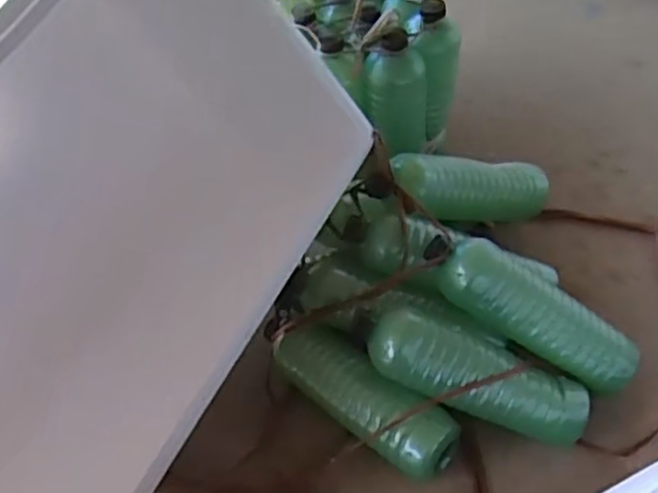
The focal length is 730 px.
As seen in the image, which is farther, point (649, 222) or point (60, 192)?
point (649, 222)

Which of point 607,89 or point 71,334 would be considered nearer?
point 71,334

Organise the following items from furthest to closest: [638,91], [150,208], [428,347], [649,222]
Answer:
[638,91]
[649,222]
[150,208]
[428,347]

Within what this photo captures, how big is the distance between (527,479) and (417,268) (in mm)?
247

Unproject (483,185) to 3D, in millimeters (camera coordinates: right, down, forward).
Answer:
(176, -70, 828)

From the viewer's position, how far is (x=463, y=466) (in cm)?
73.0

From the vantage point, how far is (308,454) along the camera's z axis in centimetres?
76.0

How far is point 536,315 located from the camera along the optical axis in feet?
2.367

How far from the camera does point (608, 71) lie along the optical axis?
3.694ft

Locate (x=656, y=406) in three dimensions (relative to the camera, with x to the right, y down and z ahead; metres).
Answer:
(0.350, 0.171, 0.773)

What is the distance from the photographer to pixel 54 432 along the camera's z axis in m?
0.724

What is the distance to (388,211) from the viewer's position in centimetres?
78.7

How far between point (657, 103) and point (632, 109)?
0.139 ft

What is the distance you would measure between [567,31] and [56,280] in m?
0.885

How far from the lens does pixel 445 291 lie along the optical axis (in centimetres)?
72.6

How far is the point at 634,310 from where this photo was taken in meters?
0.848

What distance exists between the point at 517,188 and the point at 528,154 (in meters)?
0.173

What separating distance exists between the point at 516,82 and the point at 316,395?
0.611m

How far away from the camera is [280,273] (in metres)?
0.700

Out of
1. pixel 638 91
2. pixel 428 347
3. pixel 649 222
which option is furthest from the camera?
pixel 638 91

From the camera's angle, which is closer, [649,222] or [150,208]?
[150,208]

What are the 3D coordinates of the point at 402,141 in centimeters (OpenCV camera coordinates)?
(8.9, -12.7, 87.7)

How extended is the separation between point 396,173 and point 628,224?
0.337m
